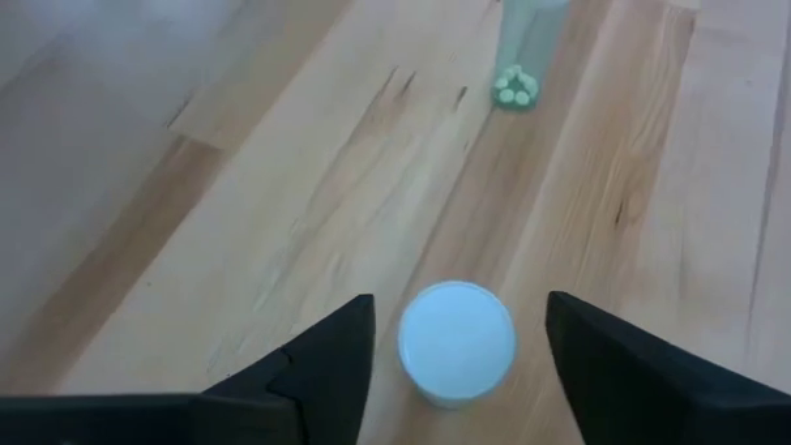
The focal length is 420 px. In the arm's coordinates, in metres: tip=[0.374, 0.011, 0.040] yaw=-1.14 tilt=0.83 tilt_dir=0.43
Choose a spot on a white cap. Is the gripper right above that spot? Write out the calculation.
White cap: at (456, 342)
Going straight down, the gripper lands at: (460, 312)
Error right in the picture ~ -0.002 m
Error up in the picture ~ -0.011 m
Picture right, in the arm's axes = (cos(yaw), sin(yaw)) = (cos(-1.14), sin(-1.14)) = (0.418, -0.909)
Picture up, in the arm's axes = (-sin(yaw), cos(yaw)) = (0.909, 0.418)
Move = error right * picture right + error up * picture up = -0.002 * (0.418, -0.909) + (-0.011) * (0.909, 0.418) = (-0.011, -0.003) m
Goal = tip + move = (0.374, 0.011) + (-0.011, -0.003) = (0.363, 0.008) m
Distance to move = sqrt((-0.011)**2 + (-0.003)**2) = 0.011 m
Lined up (within 0.02 m)? 0.011 < 0.02, so yes
